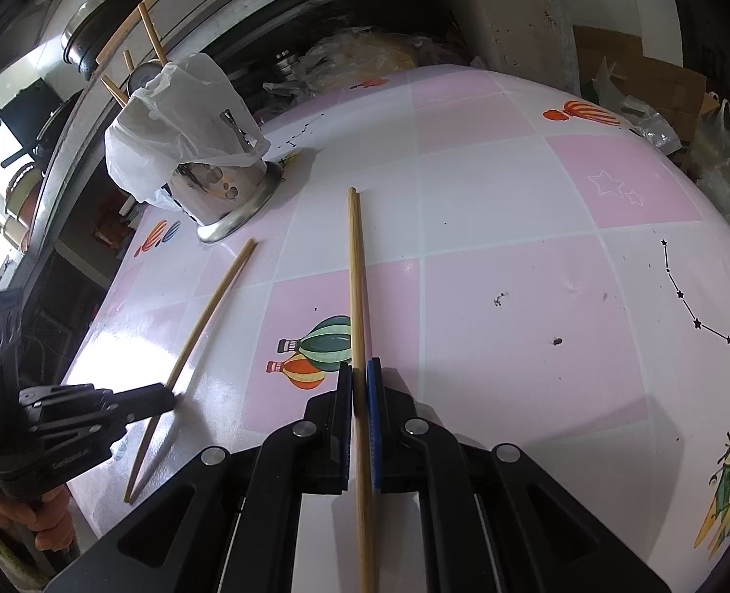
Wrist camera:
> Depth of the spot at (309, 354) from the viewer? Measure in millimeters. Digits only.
148
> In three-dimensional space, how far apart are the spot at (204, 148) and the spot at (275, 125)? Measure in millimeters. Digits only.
238
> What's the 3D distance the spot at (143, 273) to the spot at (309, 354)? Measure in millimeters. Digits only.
339
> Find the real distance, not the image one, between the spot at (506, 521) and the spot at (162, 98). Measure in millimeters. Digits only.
288
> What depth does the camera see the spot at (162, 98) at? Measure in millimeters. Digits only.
145
